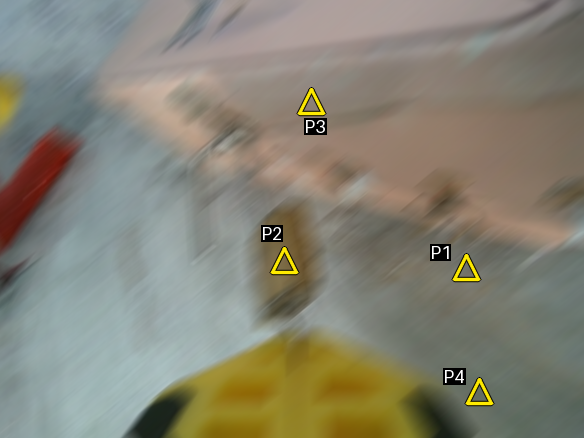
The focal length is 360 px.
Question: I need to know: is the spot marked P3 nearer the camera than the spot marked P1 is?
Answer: Yes

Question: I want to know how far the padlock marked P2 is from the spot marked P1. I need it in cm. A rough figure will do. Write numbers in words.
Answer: Seven centimetres

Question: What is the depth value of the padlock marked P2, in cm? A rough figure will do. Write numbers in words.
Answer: Nine centimetres

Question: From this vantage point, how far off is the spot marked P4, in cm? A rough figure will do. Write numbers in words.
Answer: Eleven centimetres

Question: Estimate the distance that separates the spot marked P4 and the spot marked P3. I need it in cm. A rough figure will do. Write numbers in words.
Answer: Ten centimetres

